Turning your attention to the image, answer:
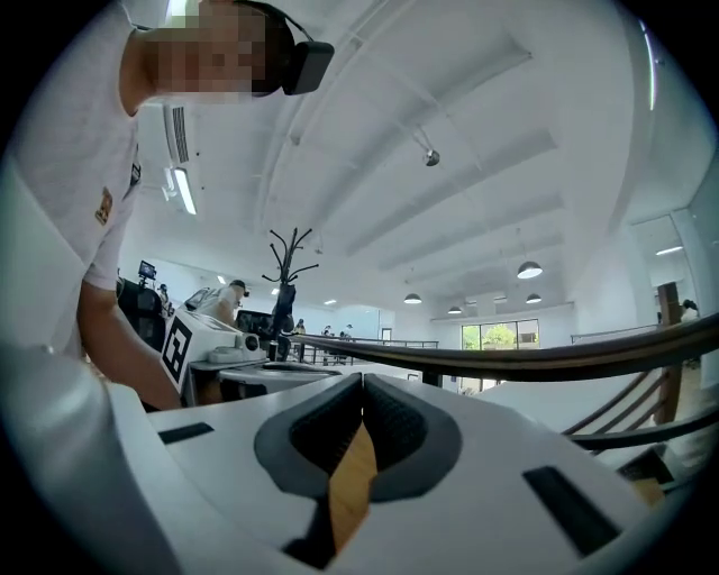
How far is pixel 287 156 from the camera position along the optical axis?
7.529 feet

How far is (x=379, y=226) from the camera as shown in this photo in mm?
4587

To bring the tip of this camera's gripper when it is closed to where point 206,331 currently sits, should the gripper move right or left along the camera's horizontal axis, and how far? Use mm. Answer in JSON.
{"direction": "left", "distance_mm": 153}

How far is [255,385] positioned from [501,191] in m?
4.598

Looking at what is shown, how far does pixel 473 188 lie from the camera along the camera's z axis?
2.867m

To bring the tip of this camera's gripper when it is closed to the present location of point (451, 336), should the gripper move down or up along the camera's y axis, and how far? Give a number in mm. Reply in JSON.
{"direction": "down", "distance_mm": 1909}

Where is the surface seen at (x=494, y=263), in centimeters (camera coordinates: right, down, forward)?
(443.8, -96.9, 486.5)

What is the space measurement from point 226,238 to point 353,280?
4880 mm

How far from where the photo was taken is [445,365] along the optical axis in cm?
46.6

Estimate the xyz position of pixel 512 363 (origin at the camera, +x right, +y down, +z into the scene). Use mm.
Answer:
(368, 176, 320)

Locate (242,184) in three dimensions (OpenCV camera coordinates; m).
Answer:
(-2.580, -2.294, 2.829)

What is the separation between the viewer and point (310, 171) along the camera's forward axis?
9.443 ft

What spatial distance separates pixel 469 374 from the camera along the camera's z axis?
1.348ft

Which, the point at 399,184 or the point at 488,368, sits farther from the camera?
the point at 399,184

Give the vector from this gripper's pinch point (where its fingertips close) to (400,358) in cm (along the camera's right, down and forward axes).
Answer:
(14.7, 19.8, 50.1)

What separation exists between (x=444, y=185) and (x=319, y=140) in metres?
2.575

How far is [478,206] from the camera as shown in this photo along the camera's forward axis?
10.781ft

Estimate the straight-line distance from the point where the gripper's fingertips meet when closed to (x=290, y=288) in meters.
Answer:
1.079

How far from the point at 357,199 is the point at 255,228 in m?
3.020

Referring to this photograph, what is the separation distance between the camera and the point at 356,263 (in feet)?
21.708

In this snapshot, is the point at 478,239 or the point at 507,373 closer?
the point at 507,373

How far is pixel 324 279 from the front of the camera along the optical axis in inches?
266.09

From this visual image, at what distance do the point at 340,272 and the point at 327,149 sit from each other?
4.738 meters

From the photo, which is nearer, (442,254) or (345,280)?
(442,254)

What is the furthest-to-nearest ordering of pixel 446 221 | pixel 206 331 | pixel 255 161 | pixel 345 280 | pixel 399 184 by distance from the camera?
pixel 345 280 → pixel 446 221 → pixel 399 184 → pixel 255 161 → pixel 206 331

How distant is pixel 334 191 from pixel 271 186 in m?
1.337

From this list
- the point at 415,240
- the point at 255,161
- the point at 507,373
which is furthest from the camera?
the point at 415,240
